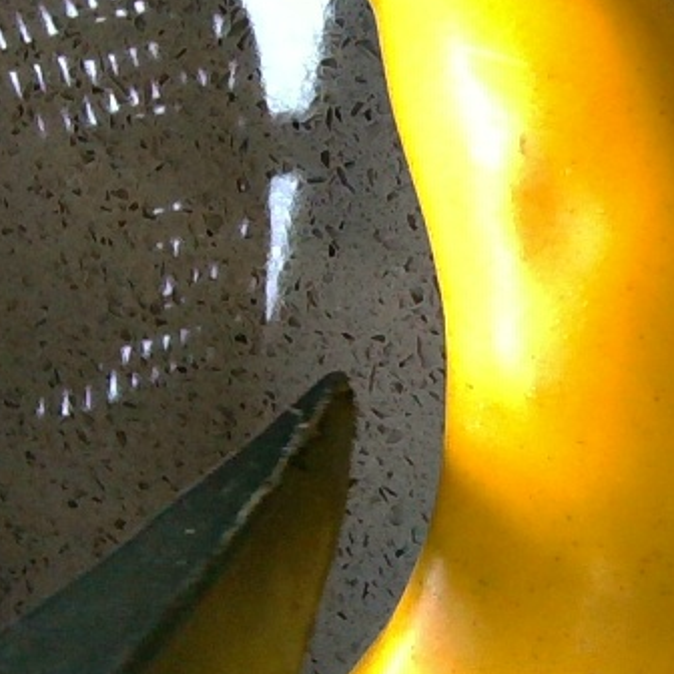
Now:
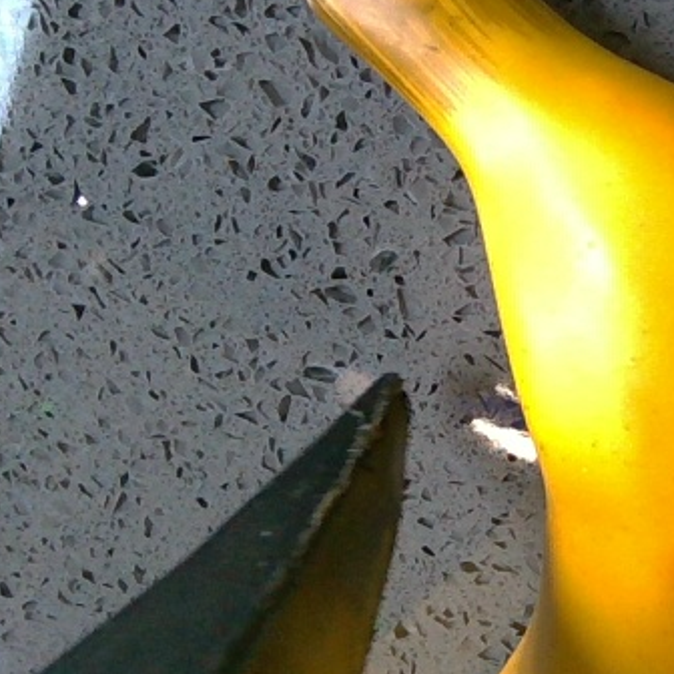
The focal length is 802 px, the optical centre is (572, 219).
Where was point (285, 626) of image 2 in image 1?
on the gripper
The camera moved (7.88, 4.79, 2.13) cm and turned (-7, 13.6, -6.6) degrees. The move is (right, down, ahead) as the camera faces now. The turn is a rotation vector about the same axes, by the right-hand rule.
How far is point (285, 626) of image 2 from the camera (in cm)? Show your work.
Same point in image 1: it moves with the camera, so can't triangulate
Depth by eye ≈ 6.6 cm
